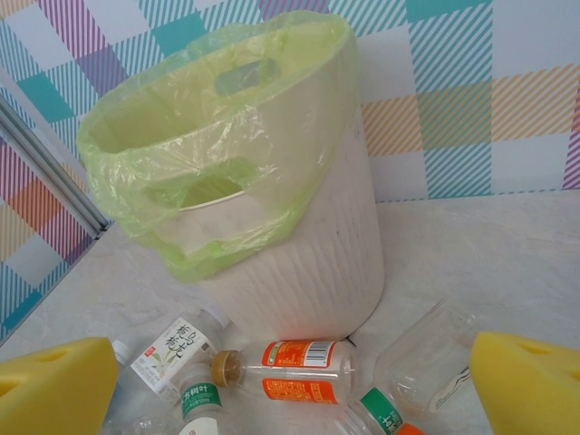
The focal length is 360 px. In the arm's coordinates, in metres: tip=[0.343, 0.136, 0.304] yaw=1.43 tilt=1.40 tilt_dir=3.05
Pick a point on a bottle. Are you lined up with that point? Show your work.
Bottle: at (281, 371)
Spot straight below the gripper: below the picture
Offset right in the picture ≈ -0.083 m
Offset up in the picture ≈ 0.141 m
Picture right, in the arm's axes = (cos(yaw), sin(yaw)) = (cos(1.43), sin(1.43)) = (0.140, 0.990)
Picture up, in the arm's axes = (-sin(yaw), cos(yaw)) = (-0.990, 0.140)
Move = offset right × picture right + offset up × picture up = -0.083 × (0.140, 0.990) + 0.141 × (-0.990, 0.140) = (-0.151, -0.062) m
Target = tip + move = (0.343, 0.136) + (-0.151, -0.062) = (0.192, 0.074) m
Length of the move = √((-0.151)² + (-0.062)²) = 0.163 m
Lined up (within 0.02 m)? 0.163 ≥ 0.02, so no
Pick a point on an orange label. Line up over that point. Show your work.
Orange label: at (299, 390)
Spot straight below the gripper: below the picture
Offset right in the picture ≈ -0.068 m
Offset up in the picture ≈ 0.124 m
Picture right, in the arm's axes = (cos(yaw), sin(yaw)) = (cos(1.43), sin(1.43)) = (0.140, 0.990)
Picture up, in the arm's axes = (-sin(yaw), cos(yaw)) = (-0.990, 0.140)
Move = offset right × picture right + offset up × picture up = -0.068 × (0.140, 0.990) + 0.124 × (-0.990, 0.140) = (-0.132, -0.050) m
Target = tip + move = (0.343, 0.136) + (-0.132, -0.050) = (0.211, 0.086) m
Length of the move = √((-0.132)² + (-0.050)²) = 0.141 m
Lined up already (within 0.02 m)? 0.141 ≥ 0.02, so no
